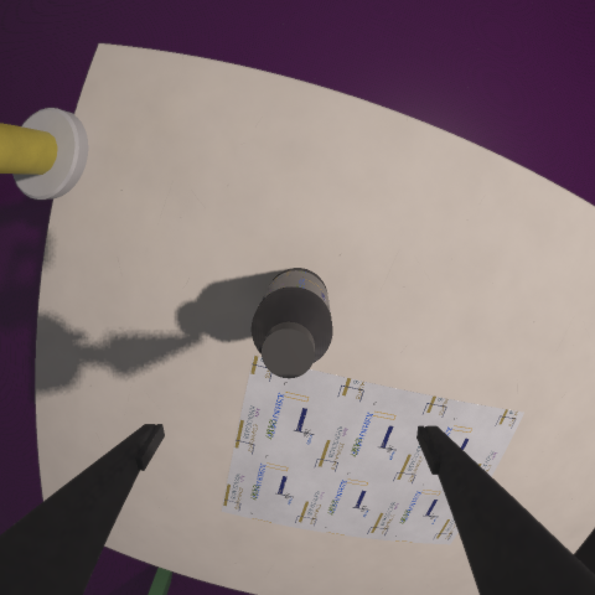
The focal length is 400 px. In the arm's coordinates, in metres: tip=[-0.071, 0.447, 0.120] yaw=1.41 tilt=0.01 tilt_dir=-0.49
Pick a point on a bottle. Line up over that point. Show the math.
Bottle: pixel (293, 322)
Where the gripper would land: (296, 361)
Offset right in the picture ≈ -0.002 m
Offset up in the picture ≈ 0.020 m
Picture right, in the arm's axes = (cos(yaw), sin(yaw)) = (cos(1.41), sin(1.41)) = (0.160, 0.987)
Picture up, in the arm's axes = (-sin(yaw), cos(yaw)) = (-0.987, 0.160)
Move = offset right × picture right + offset up × picture up = -0.002 × (0.160, 0.987) + 0.020 × (-0.987, 0.160) = (-0.020, 0.001) m
Goal = tip + move = (-0.071, 0.447) + (-0.020, 0.001) = (-0.091, 0.448) m
Distance to move = √((-0.020)² + 0.001²) = 0.02002 m
Lined up already (within 0.02 m)? 0.02002 ≥ 0.02, so no
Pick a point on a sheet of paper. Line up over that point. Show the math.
Sheet of paper: pixel (352, 455)
Where the gripper would land: (296, 361)
Offset right in the picture ≈ 0.050 m
Offset up in the picture ≈ -0.164 m
Picture right, in the arm's axes = (cos(yaw), sin(yaw)) = (cos(1.41), sin(1.41)) = (0.160, 0.987)
Picture up, in the arm's axes = (-sin(yaw), cos(yaw)) = (-0.987, 0.160)
Move = offset right × picture right + offset up × picture up = 0.050 × (0.160, 0.987) + (-0.164) × (-0.987, 0.160) = (0.170, 0.023) m
Goal = tip + move = (-0.071, 0.447) + (0.170, 0.023) = (0.099, 0.470) m
Distance to move = √(0.170² + 0.023²) = 0.172 m
Lined up already (within 0.02 m)? 0.172 ≥ 0.02, so no
